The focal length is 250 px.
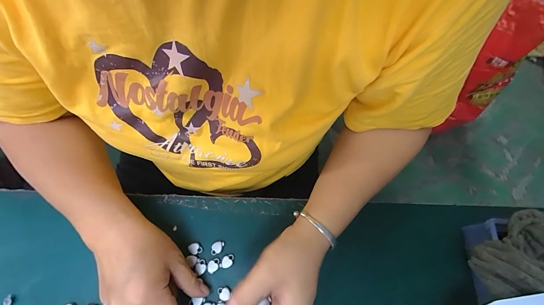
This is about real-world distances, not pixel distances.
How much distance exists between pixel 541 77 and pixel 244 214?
225.0 centimetres

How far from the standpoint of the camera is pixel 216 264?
285 mm

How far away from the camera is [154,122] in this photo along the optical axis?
0.744 feet

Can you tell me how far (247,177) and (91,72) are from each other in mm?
188

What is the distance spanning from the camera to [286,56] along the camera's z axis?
0.16m

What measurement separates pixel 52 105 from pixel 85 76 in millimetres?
93

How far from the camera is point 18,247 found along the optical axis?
28.6 cm

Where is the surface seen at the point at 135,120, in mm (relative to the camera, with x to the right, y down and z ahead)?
(-126, -29, 226)

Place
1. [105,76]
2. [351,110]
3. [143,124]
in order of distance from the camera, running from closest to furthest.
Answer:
1. [105,76]
2. [143,124]
3. [351,110]

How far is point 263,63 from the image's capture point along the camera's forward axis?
0.551ft

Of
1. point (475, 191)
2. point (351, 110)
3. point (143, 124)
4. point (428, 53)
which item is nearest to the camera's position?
point (428, 53)

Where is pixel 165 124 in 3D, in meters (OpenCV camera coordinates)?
(-0.100, -0.026, 0.229)

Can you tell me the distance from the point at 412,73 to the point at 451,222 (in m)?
0.23

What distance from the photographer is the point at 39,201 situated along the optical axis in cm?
30.9

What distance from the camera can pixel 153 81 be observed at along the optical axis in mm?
200

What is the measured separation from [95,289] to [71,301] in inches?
0.92

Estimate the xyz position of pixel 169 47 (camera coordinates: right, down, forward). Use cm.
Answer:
(-7.5, -7.7, 17.9)

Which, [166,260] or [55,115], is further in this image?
[55,115]

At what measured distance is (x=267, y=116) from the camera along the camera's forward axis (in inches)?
7.32

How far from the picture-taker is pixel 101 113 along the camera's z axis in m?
0.22

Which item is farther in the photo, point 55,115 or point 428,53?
point 55,115

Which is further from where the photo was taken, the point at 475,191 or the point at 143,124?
the point at 475,191

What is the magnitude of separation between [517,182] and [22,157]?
5.556 feet
